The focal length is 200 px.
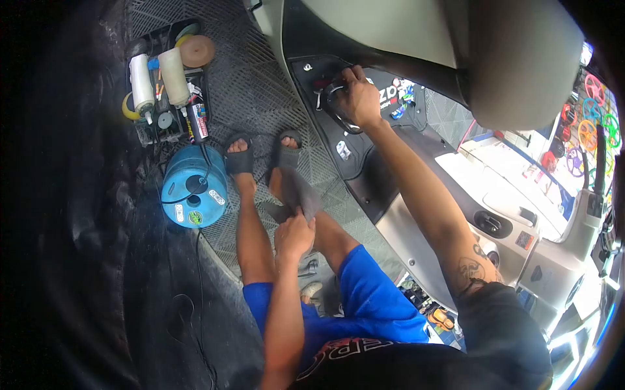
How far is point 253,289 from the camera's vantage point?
0.380 metres

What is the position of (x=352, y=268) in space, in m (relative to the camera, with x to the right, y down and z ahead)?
(0.067, 0.157, 0.441)

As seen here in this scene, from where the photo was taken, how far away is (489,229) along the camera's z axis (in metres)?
0.379

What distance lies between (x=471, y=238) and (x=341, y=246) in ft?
1.036

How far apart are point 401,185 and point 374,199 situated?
27.4cm

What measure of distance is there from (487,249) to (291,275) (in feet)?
1.415

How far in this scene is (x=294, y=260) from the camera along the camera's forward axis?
37.8 cm

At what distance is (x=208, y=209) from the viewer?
580 millimetres

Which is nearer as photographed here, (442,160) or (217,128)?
(442,160)

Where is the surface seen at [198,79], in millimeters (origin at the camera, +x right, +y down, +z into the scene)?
(-353, -340, 405)

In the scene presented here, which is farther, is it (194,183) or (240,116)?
(240,116)

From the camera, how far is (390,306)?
1.297ft

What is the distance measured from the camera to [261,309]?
37.3cm

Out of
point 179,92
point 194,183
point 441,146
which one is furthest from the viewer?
point 441,146

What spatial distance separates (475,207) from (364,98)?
393 millimetres

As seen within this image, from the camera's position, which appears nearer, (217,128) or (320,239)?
(320,239)

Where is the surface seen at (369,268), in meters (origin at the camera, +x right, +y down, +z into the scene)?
(0.110, 0.162, 0.449)

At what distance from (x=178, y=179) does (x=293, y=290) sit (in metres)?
0.449

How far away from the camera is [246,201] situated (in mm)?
632

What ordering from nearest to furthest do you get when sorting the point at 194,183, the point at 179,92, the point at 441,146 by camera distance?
the point at 179,92 → the point at 194,183 → the point at 441,146

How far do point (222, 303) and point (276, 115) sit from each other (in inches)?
30.93

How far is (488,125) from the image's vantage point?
205 millimetres

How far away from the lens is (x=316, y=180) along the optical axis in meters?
0.962
